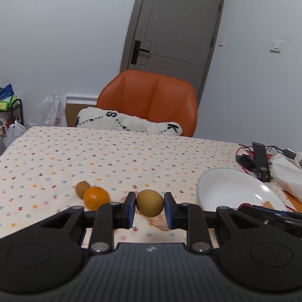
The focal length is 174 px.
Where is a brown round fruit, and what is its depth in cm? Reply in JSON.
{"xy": [149, 202], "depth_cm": 14.5}
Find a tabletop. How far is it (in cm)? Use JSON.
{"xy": [83, 158], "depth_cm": 34.3}
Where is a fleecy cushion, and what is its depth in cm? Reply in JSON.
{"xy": [129, 123], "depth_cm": 73.3}
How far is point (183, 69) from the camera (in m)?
1.56
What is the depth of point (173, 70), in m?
1.56
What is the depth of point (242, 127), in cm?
117.5
